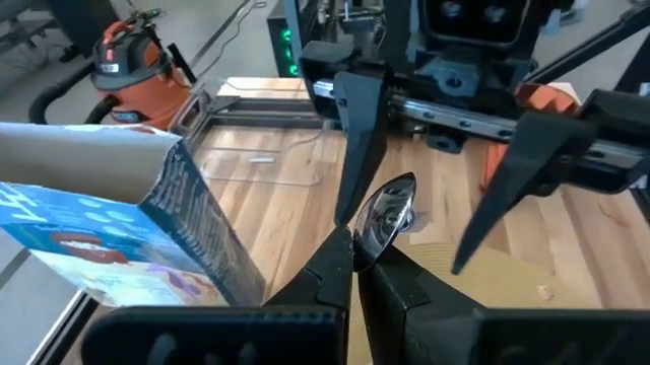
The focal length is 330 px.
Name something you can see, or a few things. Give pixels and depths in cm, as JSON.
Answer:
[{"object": "bowl", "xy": [378, 225], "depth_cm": 9.1}]

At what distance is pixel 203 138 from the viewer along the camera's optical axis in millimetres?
674

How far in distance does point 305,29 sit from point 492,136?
1916 mm

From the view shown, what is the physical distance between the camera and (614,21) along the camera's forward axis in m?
0.471

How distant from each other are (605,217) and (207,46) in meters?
3.215

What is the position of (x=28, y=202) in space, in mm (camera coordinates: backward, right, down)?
(-242, -222, 13)

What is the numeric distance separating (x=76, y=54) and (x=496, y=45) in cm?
411.3

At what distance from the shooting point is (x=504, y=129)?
169mm

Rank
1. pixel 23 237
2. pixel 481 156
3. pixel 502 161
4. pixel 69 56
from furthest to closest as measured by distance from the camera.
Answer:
pixel 69 56 → pixel 481 156 → pixel 23 237 → pixel 502 161

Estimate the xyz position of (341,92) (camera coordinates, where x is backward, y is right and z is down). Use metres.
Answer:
(-0.180, 0.008, -0.050)

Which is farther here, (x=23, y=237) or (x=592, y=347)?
(x=23, y=237)

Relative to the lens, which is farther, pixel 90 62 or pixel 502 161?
pixel 90 62

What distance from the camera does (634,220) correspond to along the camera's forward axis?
1.513ft

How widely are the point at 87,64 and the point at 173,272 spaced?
217.7 cm

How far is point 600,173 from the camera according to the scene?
0.544 feet

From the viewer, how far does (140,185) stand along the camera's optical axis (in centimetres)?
26.2

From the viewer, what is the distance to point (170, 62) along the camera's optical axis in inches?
79.21

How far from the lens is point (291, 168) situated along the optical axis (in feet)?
1.948
